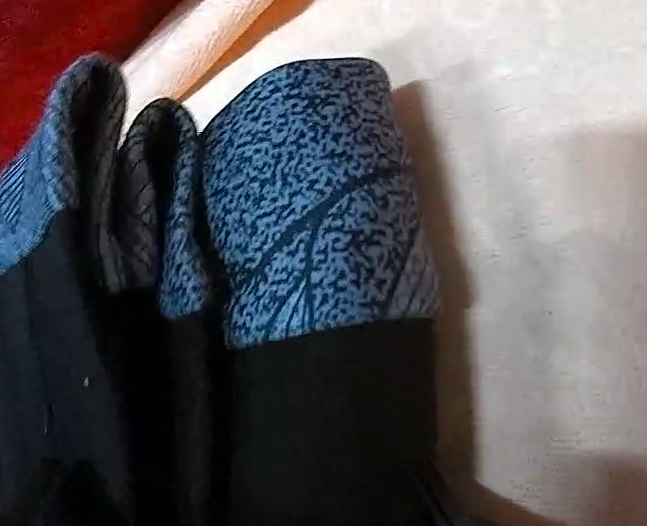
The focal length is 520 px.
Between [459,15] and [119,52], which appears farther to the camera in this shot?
[119,52]

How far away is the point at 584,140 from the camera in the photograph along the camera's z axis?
9.1cm

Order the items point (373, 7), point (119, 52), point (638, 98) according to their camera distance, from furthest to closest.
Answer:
point (119, 52) → point (373, 7) → point (638, 98)

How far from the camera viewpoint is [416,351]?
0.302 ft

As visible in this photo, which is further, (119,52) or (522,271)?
(119,52)

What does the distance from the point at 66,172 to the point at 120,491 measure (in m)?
0.063

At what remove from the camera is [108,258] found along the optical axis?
0.305 feet

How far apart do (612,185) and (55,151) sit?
10.7 cm

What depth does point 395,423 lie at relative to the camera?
8.8 cm

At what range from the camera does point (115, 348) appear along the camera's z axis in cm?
8.9

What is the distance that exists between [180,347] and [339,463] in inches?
1.43

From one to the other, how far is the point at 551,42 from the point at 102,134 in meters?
0.096

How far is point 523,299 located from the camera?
9.8 cm

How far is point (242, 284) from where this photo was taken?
9.3 cm

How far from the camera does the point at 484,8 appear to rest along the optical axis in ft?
0.343

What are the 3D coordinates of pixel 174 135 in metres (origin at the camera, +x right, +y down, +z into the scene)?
(-0.031, -0.028, 0.105)

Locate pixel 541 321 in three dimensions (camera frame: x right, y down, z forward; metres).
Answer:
(0.043, 0.010, 0.095)

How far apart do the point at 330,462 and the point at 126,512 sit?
0.041m

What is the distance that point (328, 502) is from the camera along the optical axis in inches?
3.22

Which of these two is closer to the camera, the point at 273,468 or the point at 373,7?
the point at 273,468

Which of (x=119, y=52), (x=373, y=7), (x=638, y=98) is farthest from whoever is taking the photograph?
(x=119, y=52)

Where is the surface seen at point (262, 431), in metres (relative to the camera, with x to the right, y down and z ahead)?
(-0.010, 0.029, 0.087)

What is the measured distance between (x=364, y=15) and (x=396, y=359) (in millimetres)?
90
